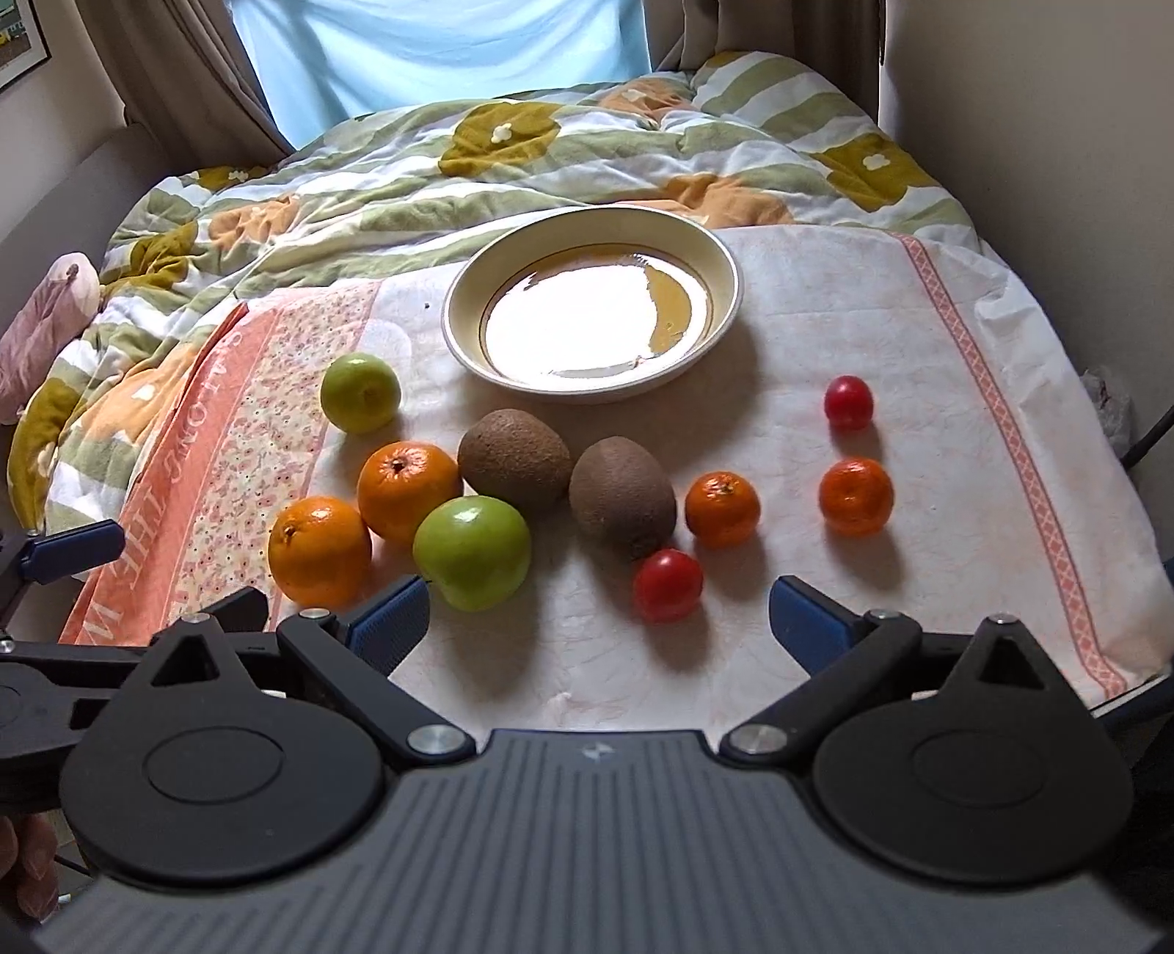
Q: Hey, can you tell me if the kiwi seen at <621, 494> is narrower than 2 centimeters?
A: nope
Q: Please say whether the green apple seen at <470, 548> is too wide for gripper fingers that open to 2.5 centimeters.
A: yep
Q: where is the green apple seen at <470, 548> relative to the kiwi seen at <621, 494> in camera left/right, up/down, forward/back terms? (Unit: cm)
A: left 6.9 centimeters; down 2.3 centimeters; back 1.7 centimeters
